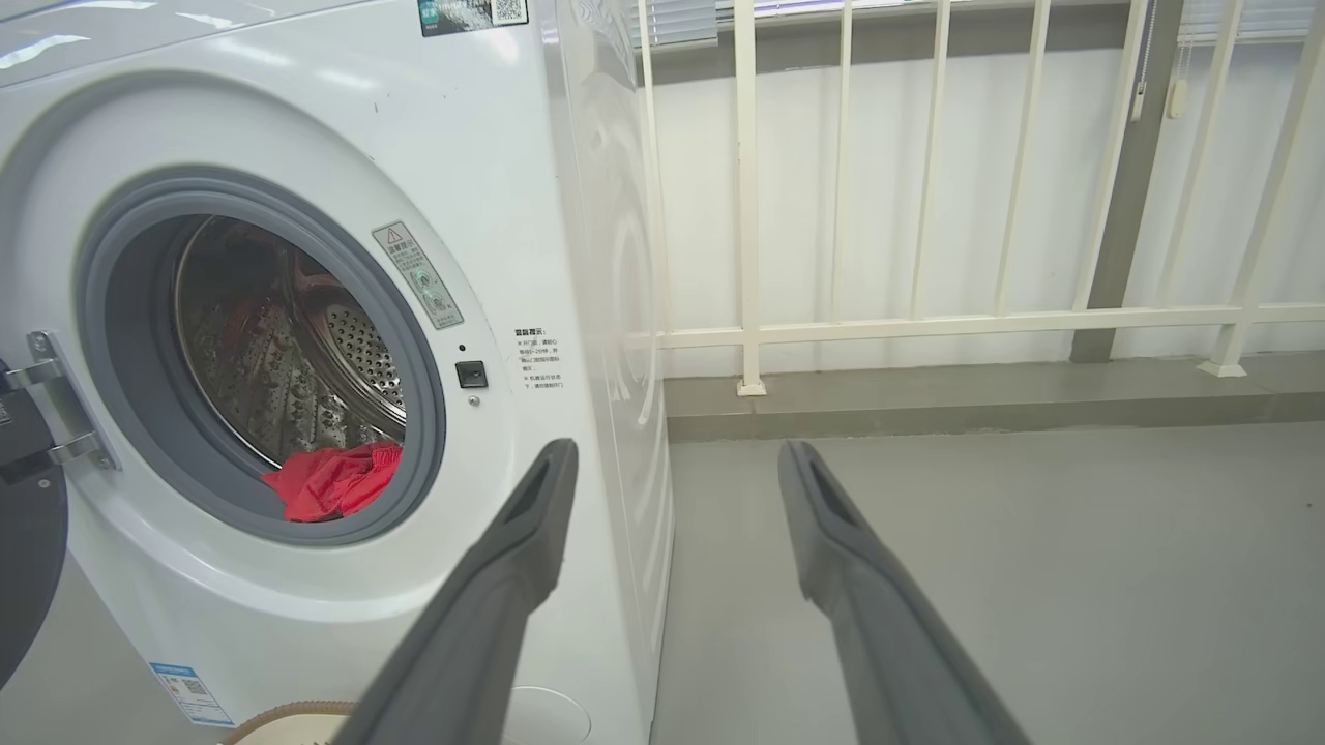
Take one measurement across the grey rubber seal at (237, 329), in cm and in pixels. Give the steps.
Actual size ≈ 33.3 cm
Endpoints: (130, 184), (385, 530)
Apparent size = √((385 − 130)² + (530 − 184)²) = 430 px
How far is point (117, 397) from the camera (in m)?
0.44
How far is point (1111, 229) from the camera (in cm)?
119.5
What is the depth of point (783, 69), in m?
1.14
